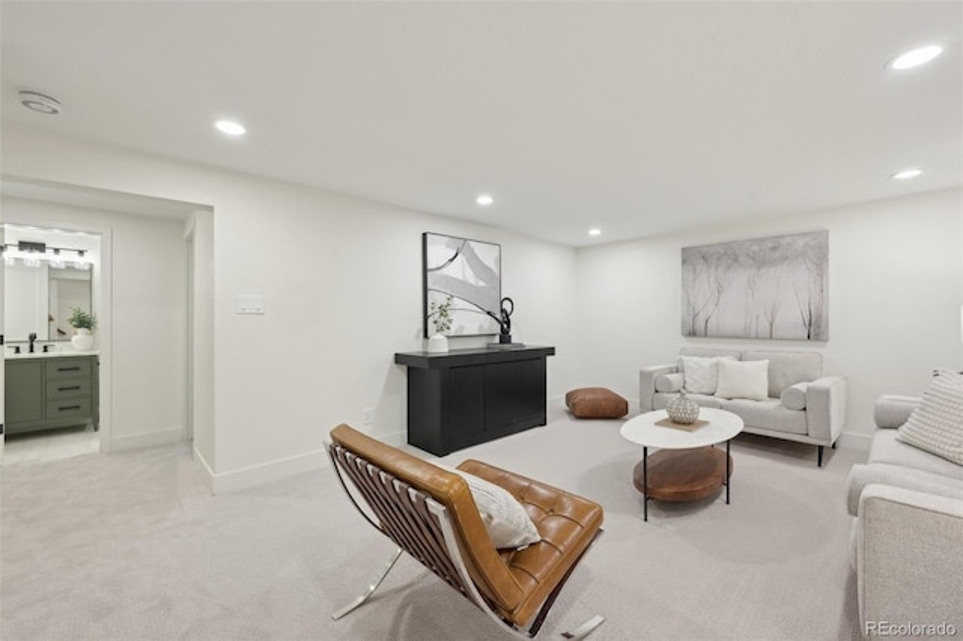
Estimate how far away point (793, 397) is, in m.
3.497
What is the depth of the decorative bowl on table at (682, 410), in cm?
281.2
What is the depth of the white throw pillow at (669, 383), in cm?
425.0
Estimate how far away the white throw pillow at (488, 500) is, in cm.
139.4
